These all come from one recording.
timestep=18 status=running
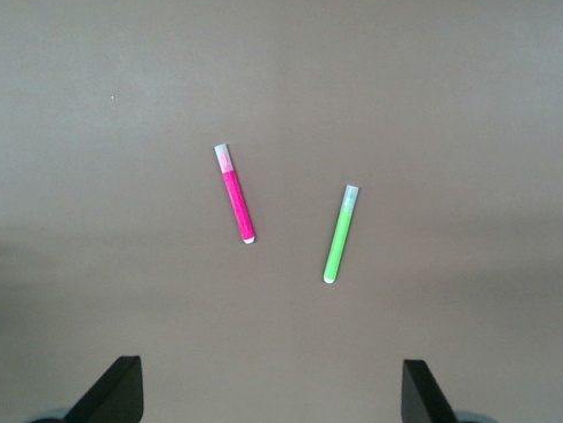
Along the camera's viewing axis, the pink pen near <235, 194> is 22.7in out.
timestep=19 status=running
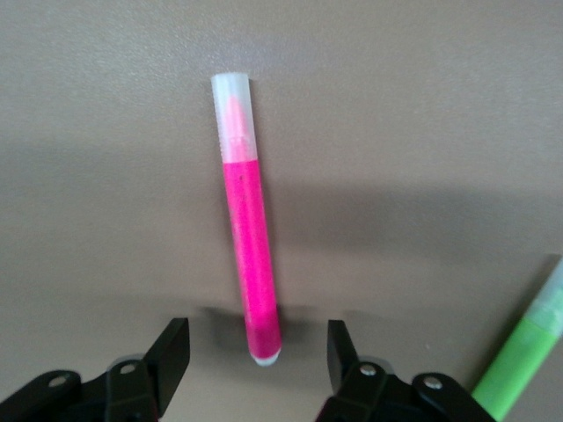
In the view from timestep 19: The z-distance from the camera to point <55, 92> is 5.8in.
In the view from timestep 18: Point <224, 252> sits 23.7in from the camera.
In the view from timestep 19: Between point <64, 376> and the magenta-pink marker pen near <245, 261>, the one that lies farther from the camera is the magenta-pink marker pen near <245, 261>.
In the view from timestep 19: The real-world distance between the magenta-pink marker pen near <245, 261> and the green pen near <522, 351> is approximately 5.4in.
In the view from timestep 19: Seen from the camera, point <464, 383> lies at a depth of 6.8in.
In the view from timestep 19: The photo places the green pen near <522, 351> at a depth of 6.2in.
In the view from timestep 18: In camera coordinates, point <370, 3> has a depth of 20.7in.
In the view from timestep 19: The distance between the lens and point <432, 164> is 5.9in.
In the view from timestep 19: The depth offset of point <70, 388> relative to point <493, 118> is -1.6in.
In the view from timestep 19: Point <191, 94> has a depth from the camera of 5.7in.
